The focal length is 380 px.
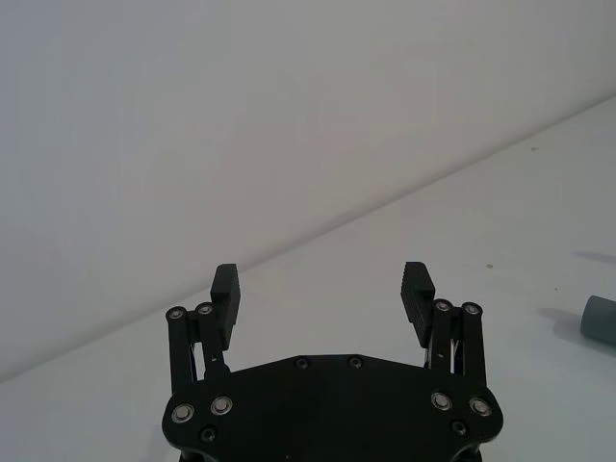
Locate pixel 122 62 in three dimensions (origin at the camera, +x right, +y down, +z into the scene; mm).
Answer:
(-159, -147, 323)

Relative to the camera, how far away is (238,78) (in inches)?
14.60

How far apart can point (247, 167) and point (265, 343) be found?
0.187m

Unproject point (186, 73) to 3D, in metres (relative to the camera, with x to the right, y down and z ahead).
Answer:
(-0.112, -0.147, 0.349)

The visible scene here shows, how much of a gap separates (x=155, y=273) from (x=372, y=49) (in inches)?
13.66

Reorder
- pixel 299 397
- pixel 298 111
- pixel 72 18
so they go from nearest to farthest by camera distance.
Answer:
pixel 299 397
pixel 72 18
pixel 298 111

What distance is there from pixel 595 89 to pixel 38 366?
890 millimetres

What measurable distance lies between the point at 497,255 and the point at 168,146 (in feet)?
1.118

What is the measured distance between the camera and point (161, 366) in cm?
36.5

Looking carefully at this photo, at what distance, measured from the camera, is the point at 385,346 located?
12.43 inches

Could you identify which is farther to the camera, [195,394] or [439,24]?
[439,24]

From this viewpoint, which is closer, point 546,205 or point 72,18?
point 72,18

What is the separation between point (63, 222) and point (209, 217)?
139mm

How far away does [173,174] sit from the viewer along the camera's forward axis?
384mm

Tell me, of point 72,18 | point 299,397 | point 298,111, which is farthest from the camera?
point 298,111

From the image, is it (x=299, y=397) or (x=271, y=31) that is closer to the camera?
(x=299, y=397)

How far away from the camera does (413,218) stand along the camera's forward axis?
0.464 meters

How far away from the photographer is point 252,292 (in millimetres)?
414

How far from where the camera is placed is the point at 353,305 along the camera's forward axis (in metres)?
0.363

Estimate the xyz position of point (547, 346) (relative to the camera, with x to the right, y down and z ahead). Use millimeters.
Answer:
(179, 85, 281)

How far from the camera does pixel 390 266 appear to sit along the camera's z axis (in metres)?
0.399

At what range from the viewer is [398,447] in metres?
0.096

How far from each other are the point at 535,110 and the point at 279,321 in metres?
0.522
